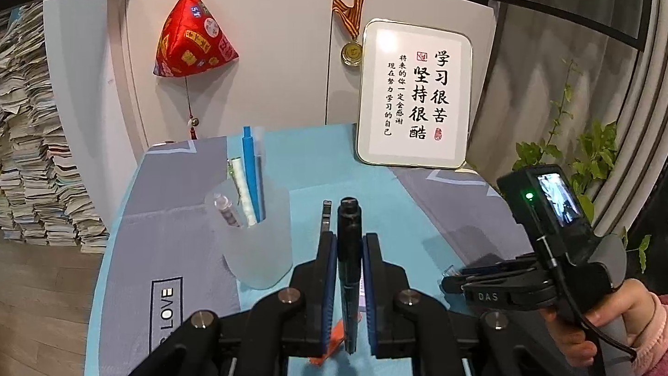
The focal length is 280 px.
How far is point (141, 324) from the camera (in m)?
0.19
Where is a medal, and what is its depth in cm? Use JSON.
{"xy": [350, 15], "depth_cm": 61.9}
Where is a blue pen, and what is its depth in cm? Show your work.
Location: (247, 142)
Endpoints: (245, 126), (253, 207)
Span in pixels = √((253 - 245)² + (207 - 126)²) = 81 px
Actual span ≈ 7.6 cm
Distance = focal length × actual span / span in pixels = 280 × 7.6 / 81 = 26.3 cm
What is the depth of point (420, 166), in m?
0.46
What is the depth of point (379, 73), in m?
0.43
